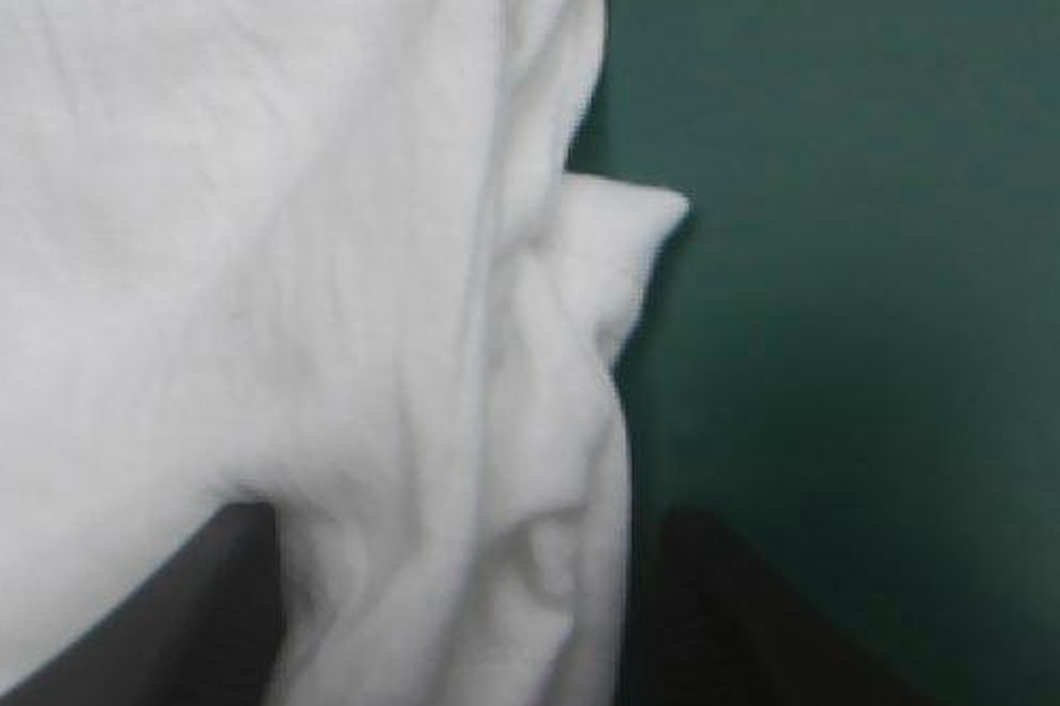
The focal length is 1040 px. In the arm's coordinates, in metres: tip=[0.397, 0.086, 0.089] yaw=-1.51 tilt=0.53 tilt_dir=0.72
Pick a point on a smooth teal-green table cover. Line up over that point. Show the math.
Smooth teal-green table cover: at (872, 49)
Where the gripper would land: (469, 582)
Gap right in the picture: about 0.044 m
Gap up in the picture: about 0.061 m
Picture right, in the arm's axes = (cos(yaw), sin(yaw)) = (cos(-1.51), sin(-1.51)) = (0.061, -0.998)
Picture up, in the arm's axes = (-sin(yaw), cos(yaw)) = (0.998, 0.061)
Move = gap right * picture right + gap up * picture up = 0.044 * (0.061, -0.998) + 0.061 * (0.998, 0.061) = (0.064, -0.040) m
New position = tip + move = (0.397, 0.086) + (0.064, -0.040) = (0.461, 0.046) m
Length of the move = sqrt(0.064^2 + (-0.040)^2) = 0.075 m
Lined up to begin with (within 0.02 m)? 0.075 >= 0.02, so no
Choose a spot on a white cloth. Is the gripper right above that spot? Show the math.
White cloth: at (166, 234)
Where the gripper would land: (469, 582)
Gap right in the picture: about -0.046 m
Gap up in the picture: about 0.042 m
Picture right, in the arm's axes = (cos(yaw), sin(yaw)) = (cos(-1.51), sin(-1.51)) = (0.061, -0.998)
Picture up, in the arm's axes = (-sin(yaw), cos(yaw)) = (0.998, 0.061)
Move = gap right * picture right + gap up * picture up = -0.046 * (0.061, -0.998) + 0.042 * (0.998, 0.061) = (0.039, 0.048) m
New position = tip + move = (0.397, 0.086) + (0.039, 0.048) = (0.436, 0.134) m
Length of the move = sqrt(0.039^2 + 0.048^2) = 0.062 m
Lined up (within 0.02 m)? 0.062 >= 0.02, so no
